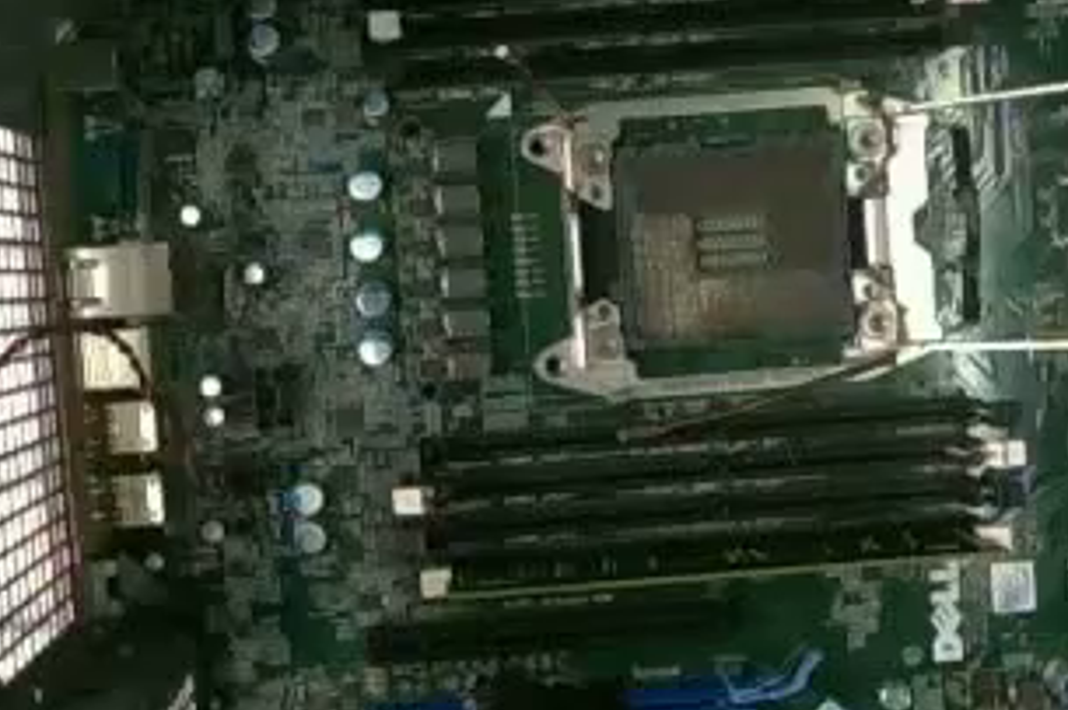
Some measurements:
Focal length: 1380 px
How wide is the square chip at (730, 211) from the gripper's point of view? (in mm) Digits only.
58

